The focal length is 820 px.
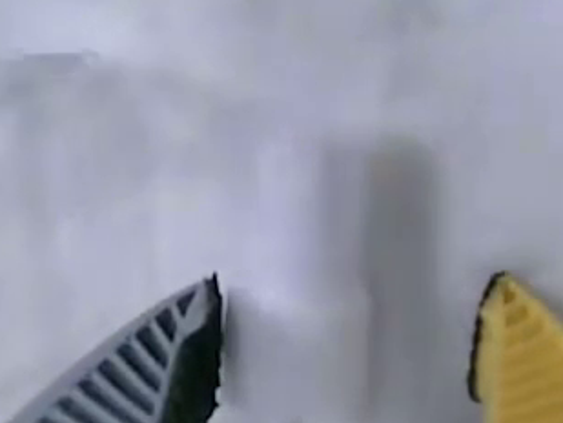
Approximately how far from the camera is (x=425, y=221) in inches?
6.01

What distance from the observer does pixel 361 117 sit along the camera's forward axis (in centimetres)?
15.1

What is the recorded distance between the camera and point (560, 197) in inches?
5.69

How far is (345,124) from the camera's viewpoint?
0.152 m

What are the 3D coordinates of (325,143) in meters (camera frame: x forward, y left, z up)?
(0.153, -0.008, 0.013)

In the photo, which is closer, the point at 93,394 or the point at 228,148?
the point at 93,394

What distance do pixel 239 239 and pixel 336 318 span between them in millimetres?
24

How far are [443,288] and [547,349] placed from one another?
42mm

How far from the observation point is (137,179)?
0.554ft

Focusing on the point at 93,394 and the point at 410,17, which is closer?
the point at 93,394

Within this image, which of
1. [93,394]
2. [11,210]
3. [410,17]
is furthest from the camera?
[11,210]

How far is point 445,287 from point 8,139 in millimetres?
98

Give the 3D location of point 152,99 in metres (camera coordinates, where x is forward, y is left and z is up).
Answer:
(0.165, 0.026, 0.023)

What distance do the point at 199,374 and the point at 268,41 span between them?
0.066 meters

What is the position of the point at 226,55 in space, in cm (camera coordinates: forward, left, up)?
(15.7, 1.1, 3.0)

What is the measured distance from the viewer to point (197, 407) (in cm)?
11.7

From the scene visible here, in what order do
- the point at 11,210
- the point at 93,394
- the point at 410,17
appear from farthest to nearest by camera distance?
the point at 11,210
the point at 410,17
the point at 93,394

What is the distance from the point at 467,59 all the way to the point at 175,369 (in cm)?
7.5

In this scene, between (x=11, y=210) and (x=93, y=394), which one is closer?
(x=93, y=394)

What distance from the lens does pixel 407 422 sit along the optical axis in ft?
0.535

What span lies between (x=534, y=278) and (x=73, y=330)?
0.322ft

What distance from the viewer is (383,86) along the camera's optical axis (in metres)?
0.149

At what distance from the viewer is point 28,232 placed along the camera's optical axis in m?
0.181
